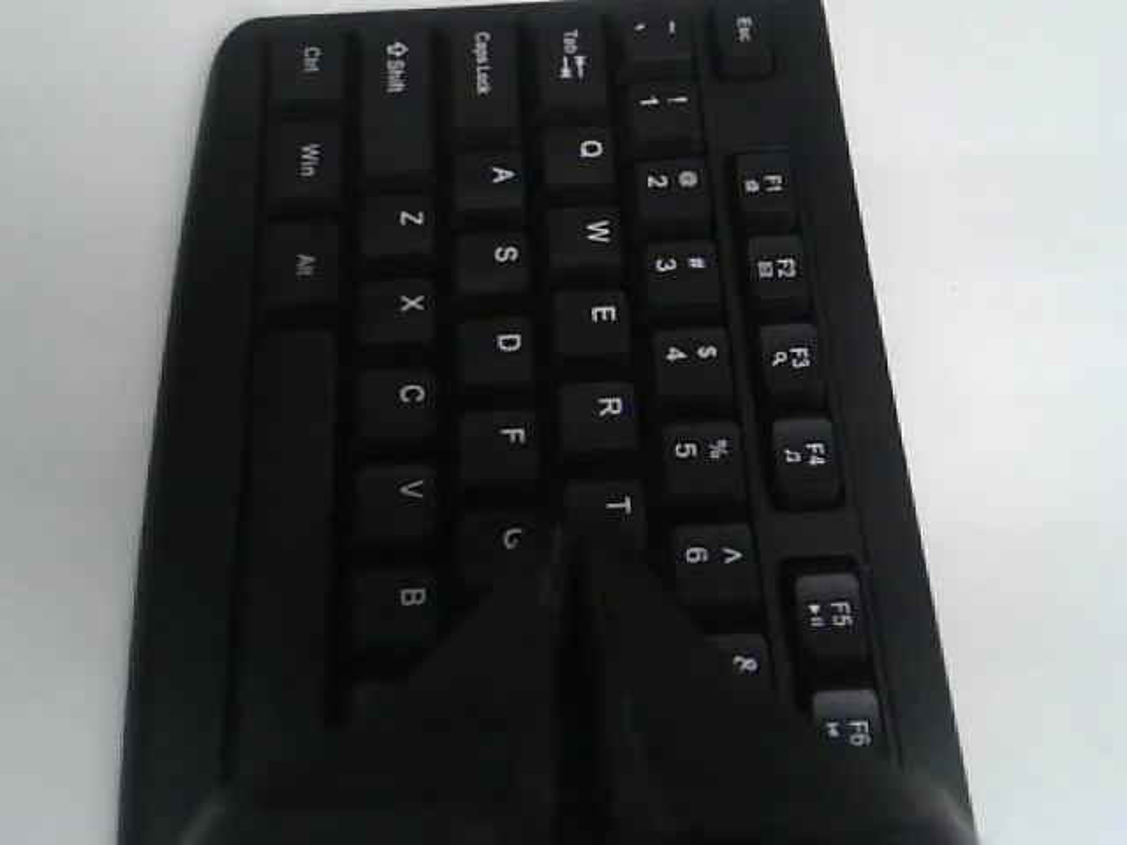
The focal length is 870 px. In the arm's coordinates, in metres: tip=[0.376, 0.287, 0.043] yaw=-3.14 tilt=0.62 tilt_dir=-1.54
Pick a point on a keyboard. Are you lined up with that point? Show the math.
Keyboard: pixel (522, 264)
Where the gripper would land if lowered straight down: (569, 628)
Offset right in the image ~ -0.011 m
Offset up in the image ~ 0.070 m
Image right, in the arm's axes = (cos(yaw), sin(yaw)) = (cos(-3.14), sin(-3.14)) = (-1.000, -0.002)
Image up, in the arm's axes = (-sin(yaw), cos(yaw)) = (0.002, -1.000)
Move = offset right * image right + offset up * image up = -0.011 * (-1.000, -0.002) + 0.070 * (0.002, -1.000) = (0.011, -0.070) m
Goal = tip + move = (0.376, 0.287) + (0.011, -0.070) = (0.387, 0.217) m
Length of the move = sqrt(0.011**2 + (-0.070)**2) = 0.071 m
Lined up (within 0.02 m)? 0.071 >= 0.02, so no
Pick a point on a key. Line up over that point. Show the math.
Key: pixel (397, 97)
Where the gripper would land if lowered straight down: (569, 628)
Offset right in the image ~ -0.038 m
Offset up in the image ~ 0.108 m
Image right, in the arm's axes = (cos(yaw), sin(yaw)) = (cos(-3.14), sin(-3.14)) = (-1.000, -0.002)
Image up, in the arm's axes = (-sin(yaw), cos(yaw)) = (0.002, -1.000)
Move = offset right * image right + offset up * image up = -0.038 * (-1.000, -0.002) + 0.108 * (0.002, -1.000) = (0.038, -0.108) m
Goal = tip + move = (0.376, 0.287) + (0.038, -0.108) = (0.414, 0.179) m
Length of the move = sqrt(0.038**2 + (-0.108)**2) = 0.114 m
Already lined up (within 0.02 m)? 0.114 >= 0.02, so no
